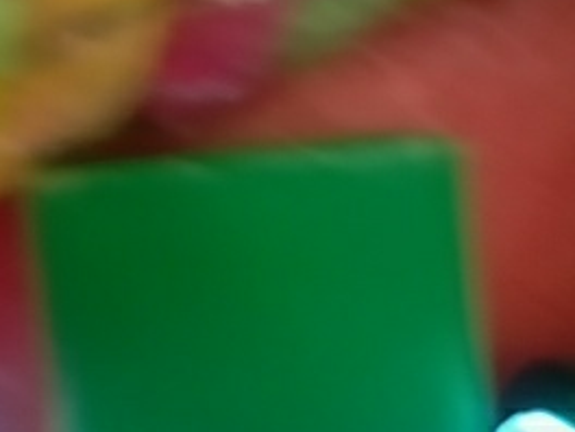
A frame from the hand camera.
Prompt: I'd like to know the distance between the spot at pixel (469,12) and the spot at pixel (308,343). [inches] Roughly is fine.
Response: ~1 inch

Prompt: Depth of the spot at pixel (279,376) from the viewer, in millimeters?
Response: ~60 millimeters

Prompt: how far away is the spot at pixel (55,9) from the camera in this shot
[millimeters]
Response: ~41 millimeters

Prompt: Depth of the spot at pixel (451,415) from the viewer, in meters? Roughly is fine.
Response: ~0.06 meters

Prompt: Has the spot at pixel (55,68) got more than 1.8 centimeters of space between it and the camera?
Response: yes

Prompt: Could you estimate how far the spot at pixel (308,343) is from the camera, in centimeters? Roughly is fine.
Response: ~6 centimeters

